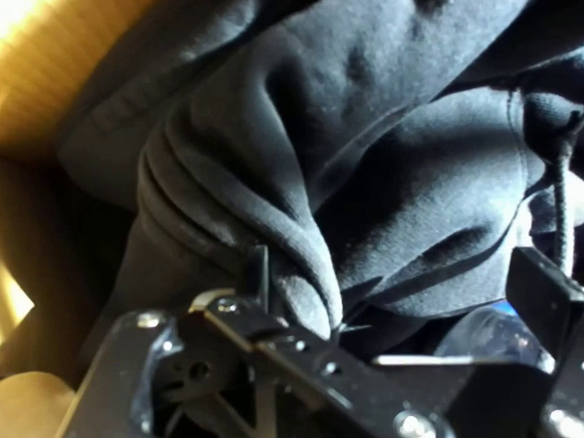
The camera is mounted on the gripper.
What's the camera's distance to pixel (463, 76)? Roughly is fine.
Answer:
17 centimeters
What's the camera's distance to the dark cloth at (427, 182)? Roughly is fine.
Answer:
17 centimeters
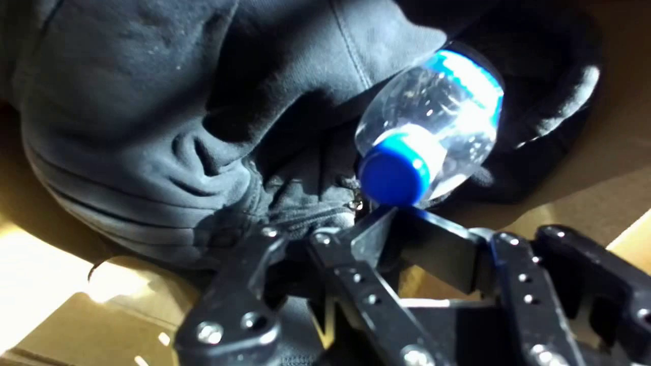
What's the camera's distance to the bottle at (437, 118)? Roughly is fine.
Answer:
17 centimeters
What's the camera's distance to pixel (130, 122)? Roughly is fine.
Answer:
18 centimeters
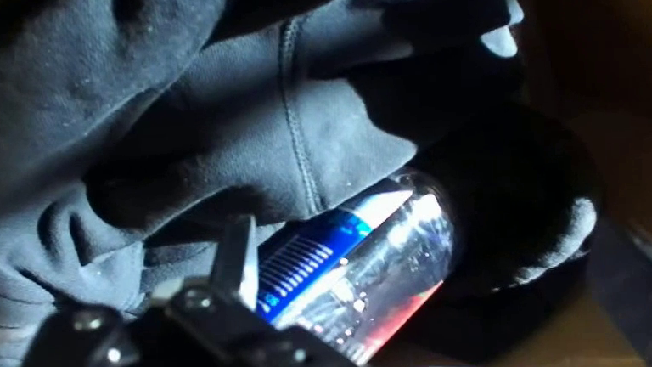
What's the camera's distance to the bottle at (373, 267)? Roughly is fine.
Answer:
31 centimeters
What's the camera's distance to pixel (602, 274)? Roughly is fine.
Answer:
16 centimeters
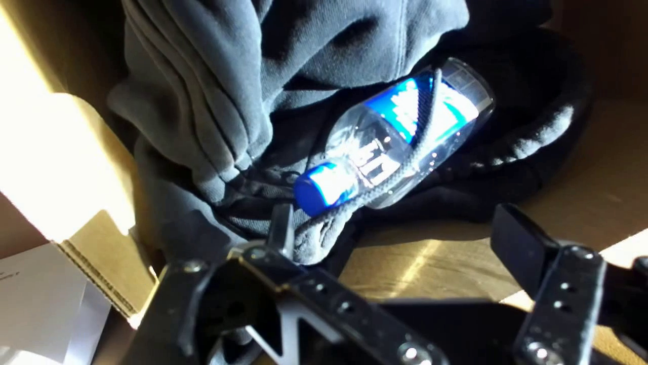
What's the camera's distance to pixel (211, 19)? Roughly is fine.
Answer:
18 centimeters
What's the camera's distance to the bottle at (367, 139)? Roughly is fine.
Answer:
24 centimeters
